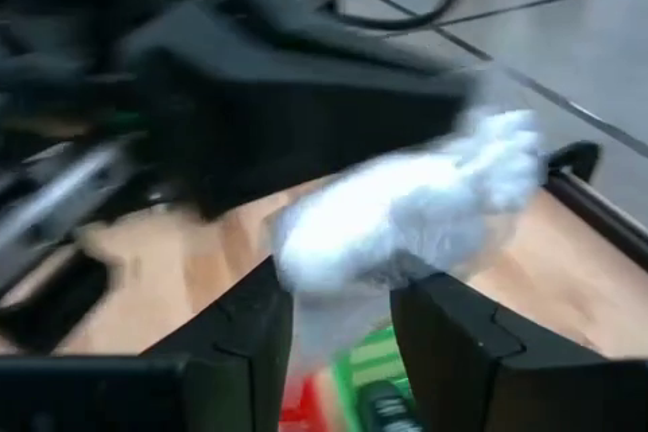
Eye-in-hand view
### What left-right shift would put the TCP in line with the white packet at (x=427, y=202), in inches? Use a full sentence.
I need to move sideways to line up with the white packet at (x=427, y=202), and the move is 0.7 in to the right.

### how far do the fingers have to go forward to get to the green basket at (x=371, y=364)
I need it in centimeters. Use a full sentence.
Moving straight along its axis, the tool tip reaches the level of the green basket at (x=371, y=364) after 16.1 cm.

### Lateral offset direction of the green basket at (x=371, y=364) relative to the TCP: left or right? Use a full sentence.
Horizontally, the green basket at (x=371, y=364) is offset from the gripper to the right.

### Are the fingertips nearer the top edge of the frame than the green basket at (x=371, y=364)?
Yes.

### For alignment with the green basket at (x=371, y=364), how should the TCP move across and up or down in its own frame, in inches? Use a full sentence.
In the end effector's frame, pointing the fingers straight at the green basket at (x=371, y=364) calls for a shift of 1.6 in to the right and 6.9 in down.

